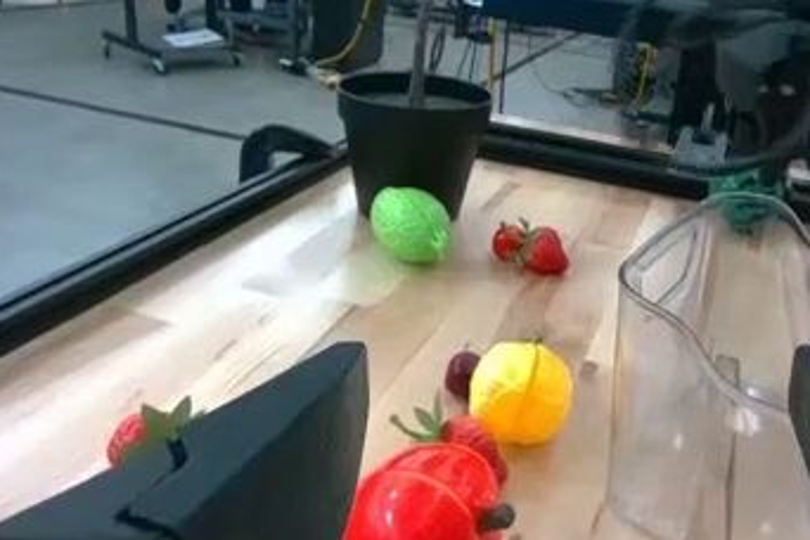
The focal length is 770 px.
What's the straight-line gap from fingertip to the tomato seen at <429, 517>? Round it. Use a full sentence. Measured from the fingertips, the tomato seen at <429, 517> is 7 inches away.
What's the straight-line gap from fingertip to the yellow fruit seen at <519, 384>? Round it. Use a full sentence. Measured from the fingertips, the yellow fruit seen at <519, 384> is 10 inches away.
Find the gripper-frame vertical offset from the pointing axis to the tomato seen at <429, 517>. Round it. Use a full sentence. In the gripper's own frame, the vertical correction needed to align with the tomato seen at <429, 517> is 5 inches down.
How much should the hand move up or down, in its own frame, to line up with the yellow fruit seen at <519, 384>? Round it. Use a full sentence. In the gripper's own frame, the vertical correction needed to align with the yellow fruit seen at <519, 384> is 5 inches down.
